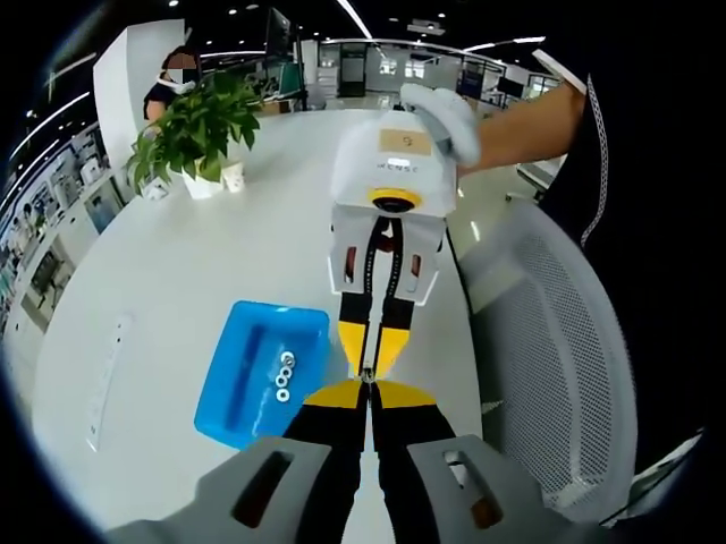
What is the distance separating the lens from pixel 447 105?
9.7cm

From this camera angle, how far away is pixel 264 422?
0.694 ft

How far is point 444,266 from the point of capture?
1.244ft

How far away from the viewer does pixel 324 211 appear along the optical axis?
1.565 ft

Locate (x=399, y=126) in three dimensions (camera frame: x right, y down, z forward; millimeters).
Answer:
(16, -75, 105)

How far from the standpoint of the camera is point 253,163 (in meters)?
0.676

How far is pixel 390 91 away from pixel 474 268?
5.649m

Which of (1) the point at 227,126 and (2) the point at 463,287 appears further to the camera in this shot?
(1) the point at 227,126

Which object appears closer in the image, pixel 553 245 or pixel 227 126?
pixel 553 245

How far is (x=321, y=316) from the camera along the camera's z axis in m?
0.256

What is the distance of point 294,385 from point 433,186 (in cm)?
24.9

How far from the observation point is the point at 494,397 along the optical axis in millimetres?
252

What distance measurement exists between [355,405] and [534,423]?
242 mm

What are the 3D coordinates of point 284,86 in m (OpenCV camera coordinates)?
(-0.551, -1.228, 1.146)

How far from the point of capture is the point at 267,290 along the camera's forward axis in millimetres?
338

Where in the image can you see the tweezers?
(368, 364)

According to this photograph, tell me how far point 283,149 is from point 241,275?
632mm

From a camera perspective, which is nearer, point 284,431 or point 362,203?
point 362,203
